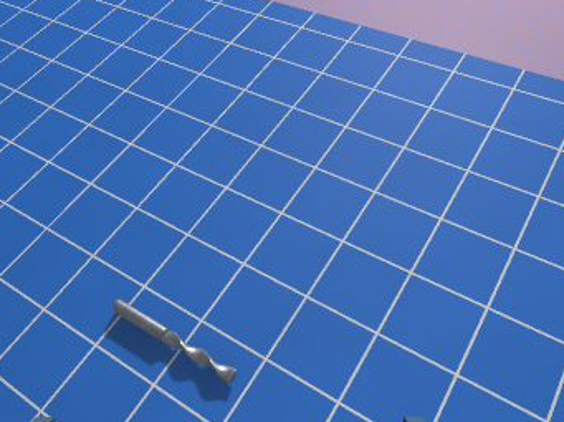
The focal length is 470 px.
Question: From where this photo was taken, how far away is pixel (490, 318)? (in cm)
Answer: 23.3 cm.

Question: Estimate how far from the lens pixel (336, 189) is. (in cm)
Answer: 28.7 cm.

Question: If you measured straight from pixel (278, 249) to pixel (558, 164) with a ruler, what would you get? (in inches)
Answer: 6.7 in.

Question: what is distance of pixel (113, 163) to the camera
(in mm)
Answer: 309 mm.

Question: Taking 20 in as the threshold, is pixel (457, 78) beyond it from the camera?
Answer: No.

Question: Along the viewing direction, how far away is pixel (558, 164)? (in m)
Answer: 0.290 m.

